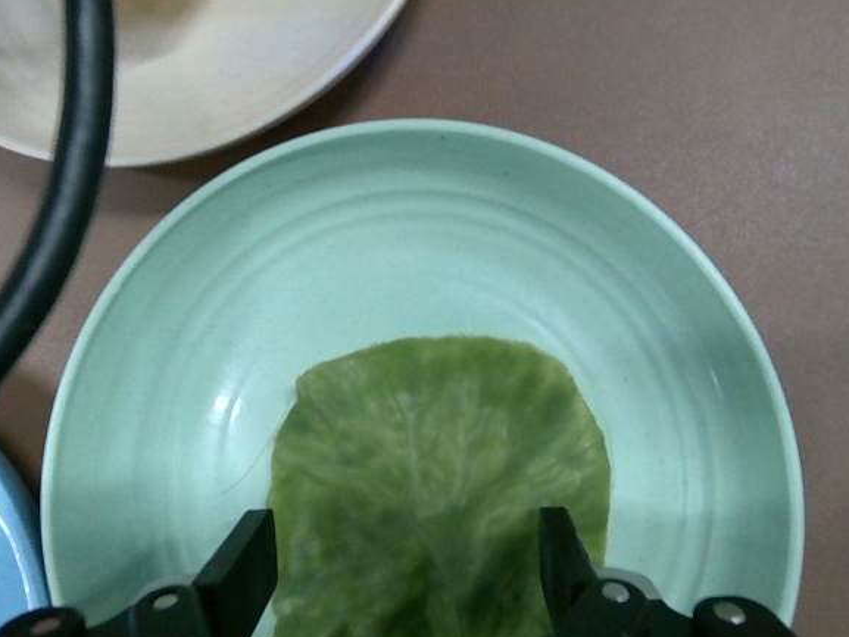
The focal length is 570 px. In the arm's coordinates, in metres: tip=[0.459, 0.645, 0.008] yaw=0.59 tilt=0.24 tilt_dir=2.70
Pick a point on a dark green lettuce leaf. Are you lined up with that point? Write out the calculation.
Dark green lettuce leaf: at (434, 462)
Spot straight below the gripper: (407, 524)
Gap right in the image ≈ 0.009 m
Gap up in the image ≈ 0.019 m
Image right, in the arm's axes = (cos(yaw), sin(yaw)) = (cos(0.59), sin(0.59)) = (0.831, 0.556)
Image up, in the arm's axes = (-sin(yaw), cos(yaw)) = (-0.556, 0.831)
Move = gap right × image right + gap up × image up = 0.009 × (0.831, 0.556) + 0.019 × (-0.556, 0.831) = (-0.003, 0.021) m
New position = tip + move = (0.459, 0.645) + (-0.003, 0.021) = (0.456, 0.666) m
Length of the move = √((-0.003)² + 0.021²) = 0.021 m
Lined up (within 0.02 m)? 0.021 ≥ 0.02, so no
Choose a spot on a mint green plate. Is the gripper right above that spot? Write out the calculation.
Mint green plate: at (412, 227)
Spot straight below the gripper: (407, 524)
Gap right in the image ≈ 0.002 m
Gap up in the image ≈ 0.086 m
Image right, in the arm's axes = (cos(yaw), sin(yaw)) = (cos(0.59), sin(0.59)) = (0.831, 0.556)
Image up, in the arm's axes = (-sin(yaw), cos(yaw)) = (-0.556, 0.831)
Move = gap right × image right + gap up × image up = 0.002 × (0.831, 0.556) + 0.086 × (-0.556, 0.831) = (-0.046, 0.073) m
New position = tip + move = (0.459, 0.645) + (-0.046, 0.073) = (0.413, 0.718) m
Length of the move = √((-0.046)² + 0.073²) = 0.086 m
Lined up (within 0.02 m)? 0.086 ≥ 0.02, so no
